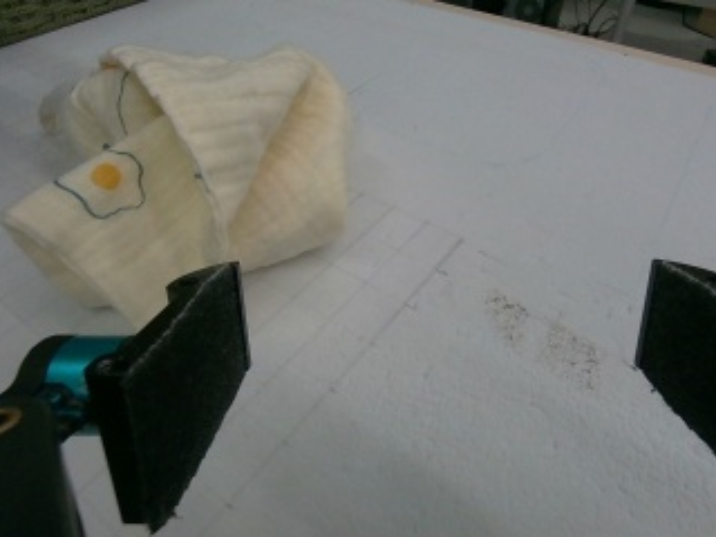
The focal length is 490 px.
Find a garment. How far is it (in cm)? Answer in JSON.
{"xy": [231, 135], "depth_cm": 16.7}
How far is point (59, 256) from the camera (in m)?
0.161
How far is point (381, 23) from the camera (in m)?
0.416
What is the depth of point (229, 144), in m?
0.166
